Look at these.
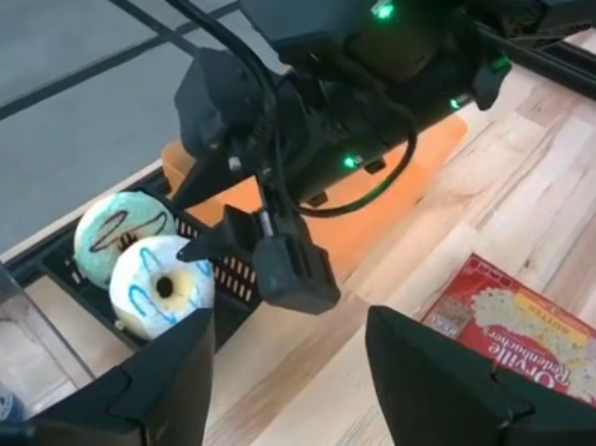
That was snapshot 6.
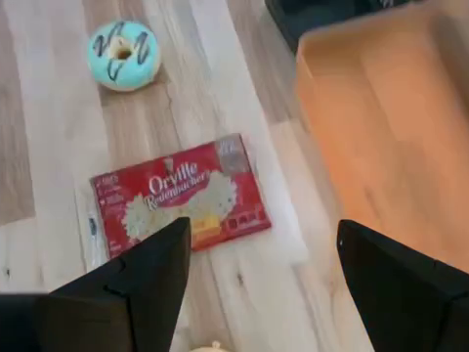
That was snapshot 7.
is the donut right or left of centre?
Left
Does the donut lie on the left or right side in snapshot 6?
Left
